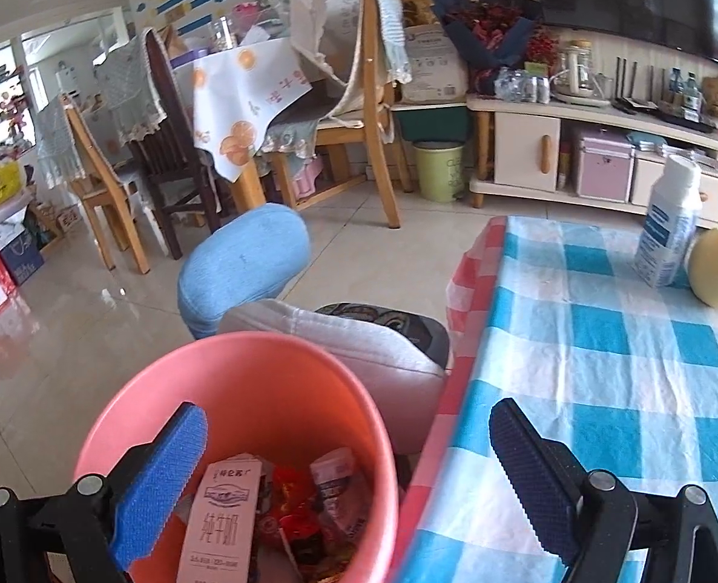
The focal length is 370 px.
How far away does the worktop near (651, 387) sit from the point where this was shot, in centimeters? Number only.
21.5
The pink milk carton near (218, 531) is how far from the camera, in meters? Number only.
0.222
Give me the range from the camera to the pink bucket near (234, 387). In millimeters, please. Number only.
266
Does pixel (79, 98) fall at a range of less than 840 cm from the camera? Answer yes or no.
Yes
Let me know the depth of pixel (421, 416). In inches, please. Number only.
10.5
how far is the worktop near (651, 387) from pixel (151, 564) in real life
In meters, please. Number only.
0.398
